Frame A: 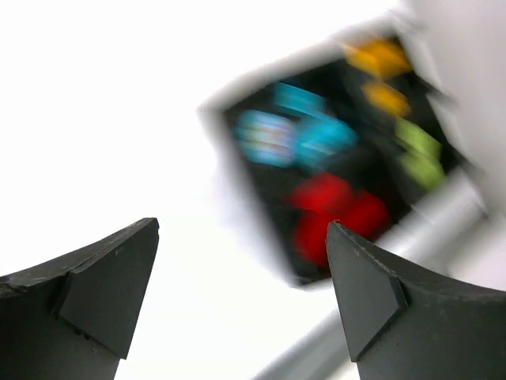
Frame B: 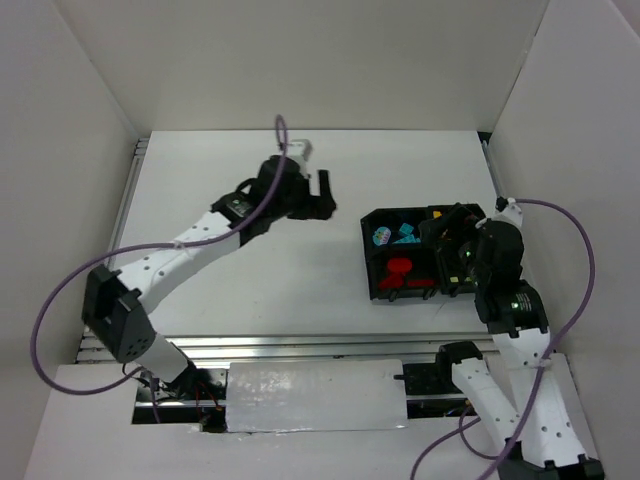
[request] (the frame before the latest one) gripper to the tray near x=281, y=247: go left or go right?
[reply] Right.
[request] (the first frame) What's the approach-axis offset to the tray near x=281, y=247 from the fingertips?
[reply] 115 mm.
